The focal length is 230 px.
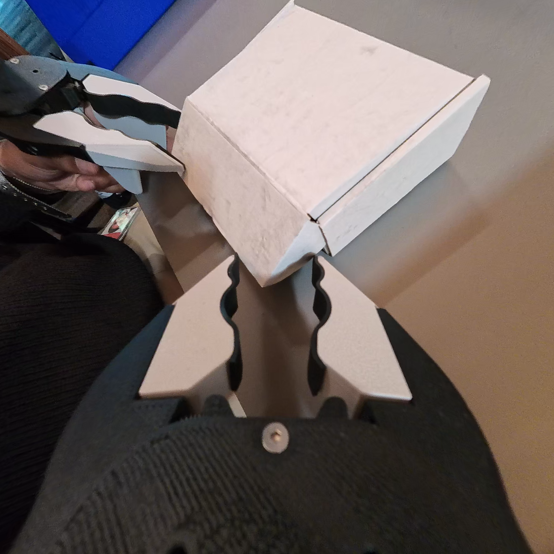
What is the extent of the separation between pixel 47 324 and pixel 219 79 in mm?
249

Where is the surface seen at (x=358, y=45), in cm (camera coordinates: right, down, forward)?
(4.9, -13.8, 13.9)

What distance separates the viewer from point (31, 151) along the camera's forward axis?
0.170 metres

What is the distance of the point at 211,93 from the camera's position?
0.541 ft

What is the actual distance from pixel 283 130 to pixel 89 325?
0.246 meters

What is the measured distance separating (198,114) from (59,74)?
12.8cm

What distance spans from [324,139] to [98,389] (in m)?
0.142

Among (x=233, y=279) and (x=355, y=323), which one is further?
(x=233, y=279)

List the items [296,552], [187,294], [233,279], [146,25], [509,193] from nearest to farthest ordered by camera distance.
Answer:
[296,552], [187,294], [233,279], [509,193], [146,25]

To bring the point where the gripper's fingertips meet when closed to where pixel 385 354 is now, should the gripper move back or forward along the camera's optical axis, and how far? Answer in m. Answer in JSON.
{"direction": "back", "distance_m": 0.080}

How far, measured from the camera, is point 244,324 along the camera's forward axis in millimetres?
179

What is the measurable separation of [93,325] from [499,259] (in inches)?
12.98

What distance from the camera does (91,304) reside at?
0.238 metres

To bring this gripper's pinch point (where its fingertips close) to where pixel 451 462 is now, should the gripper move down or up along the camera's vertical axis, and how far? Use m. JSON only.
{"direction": "down", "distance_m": 0.054}

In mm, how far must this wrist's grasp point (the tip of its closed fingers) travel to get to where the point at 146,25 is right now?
441

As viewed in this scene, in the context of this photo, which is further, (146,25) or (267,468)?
(146,25)

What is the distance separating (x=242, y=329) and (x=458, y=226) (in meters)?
0.162

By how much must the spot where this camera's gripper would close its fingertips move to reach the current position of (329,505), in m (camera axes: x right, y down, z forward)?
(0.009, 0.055, -0.112)

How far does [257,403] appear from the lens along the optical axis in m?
0.161

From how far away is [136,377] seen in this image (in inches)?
2.59

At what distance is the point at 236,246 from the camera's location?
0.154 meters

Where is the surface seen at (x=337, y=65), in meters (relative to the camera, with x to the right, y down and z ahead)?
(0.036, -0.126, 0.138)

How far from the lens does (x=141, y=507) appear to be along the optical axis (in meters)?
0.041

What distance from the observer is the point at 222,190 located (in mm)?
159

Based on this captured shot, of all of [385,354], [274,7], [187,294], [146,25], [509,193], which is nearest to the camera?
[385,354]

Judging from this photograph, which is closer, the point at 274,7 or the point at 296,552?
the point at 296,552

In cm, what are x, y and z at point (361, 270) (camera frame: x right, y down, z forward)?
(5.9, -0.4, 16.1)
